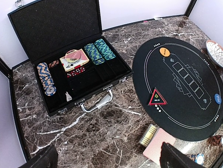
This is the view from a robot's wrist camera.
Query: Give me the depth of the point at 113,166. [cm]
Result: 30.2 centimeters.
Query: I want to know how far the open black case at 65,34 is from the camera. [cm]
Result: 40.3 centimeters.
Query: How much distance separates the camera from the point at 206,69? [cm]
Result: 49.4 centimeters.
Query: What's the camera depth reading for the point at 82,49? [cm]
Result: 45.0 centimeters.
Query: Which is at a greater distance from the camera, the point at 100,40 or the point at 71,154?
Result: The point at 100,40.
